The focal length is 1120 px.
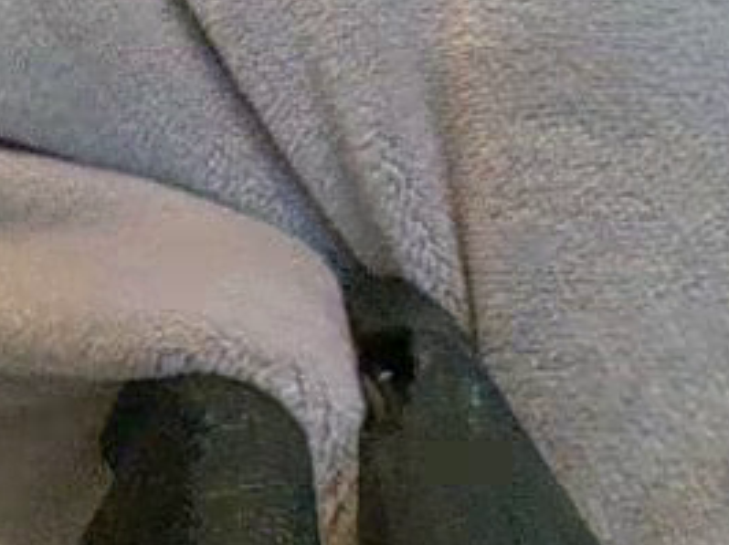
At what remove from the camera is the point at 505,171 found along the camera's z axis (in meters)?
0.101

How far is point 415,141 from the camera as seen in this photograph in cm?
10.0

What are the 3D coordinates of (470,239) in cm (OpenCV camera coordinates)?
(0.9, -0.3, 9.9)

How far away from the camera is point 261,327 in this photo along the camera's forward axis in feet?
0.269

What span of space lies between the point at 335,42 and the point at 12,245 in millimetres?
34

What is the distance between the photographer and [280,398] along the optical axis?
0.078 metres

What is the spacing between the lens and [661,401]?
93mm

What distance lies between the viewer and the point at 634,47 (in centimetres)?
10.4

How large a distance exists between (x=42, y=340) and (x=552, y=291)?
4.2cm

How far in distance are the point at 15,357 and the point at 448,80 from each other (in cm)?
4.5

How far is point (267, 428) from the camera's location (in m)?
0.074

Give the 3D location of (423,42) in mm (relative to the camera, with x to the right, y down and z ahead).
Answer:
(5, -21, 103)

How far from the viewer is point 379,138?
0.100 m

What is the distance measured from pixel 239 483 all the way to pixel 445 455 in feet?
0.043

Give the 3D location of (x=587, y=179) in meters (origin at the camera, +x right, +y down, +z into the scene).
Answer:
(0.019, -0.008, 0.100)

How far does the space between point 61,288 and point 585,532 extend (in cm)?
4.3

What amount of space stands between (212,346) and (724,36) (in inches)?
2.21

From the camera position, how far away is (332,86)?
0.101 metres
